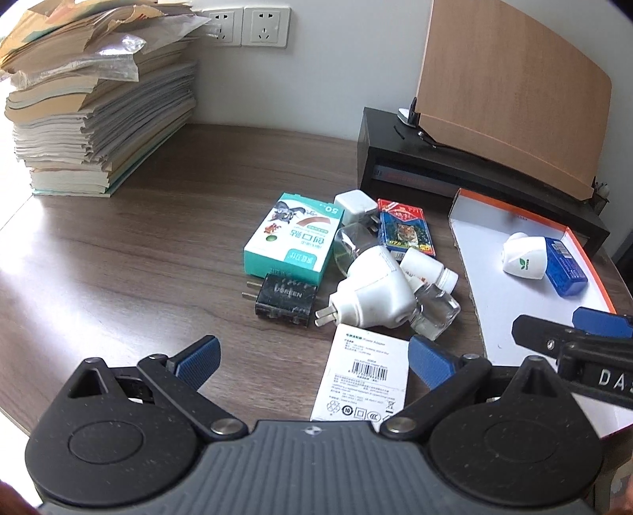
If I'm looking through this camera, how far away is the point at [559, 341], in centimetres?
Measured from the camera, the point at [559, 341] is 10.8 cm away.
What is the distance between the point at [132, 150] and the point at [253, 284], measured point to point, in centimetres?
The distance of the point at [132, 150] from the point at [253, 284] is about 29.8 cm.
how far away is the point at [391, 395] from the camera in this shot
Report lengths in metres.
The point at [391, 395] sits 0.181 m from the camera.
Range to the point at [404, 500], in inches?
The estimated depth of the point at [404, 500] from the camera is 1.5 in.
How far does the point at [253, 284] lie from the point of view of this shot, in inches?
From the lens, the point at [253, 284] is about 10.4 in away.
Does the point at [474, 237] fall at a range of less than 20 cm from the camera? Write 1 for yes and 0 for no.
0
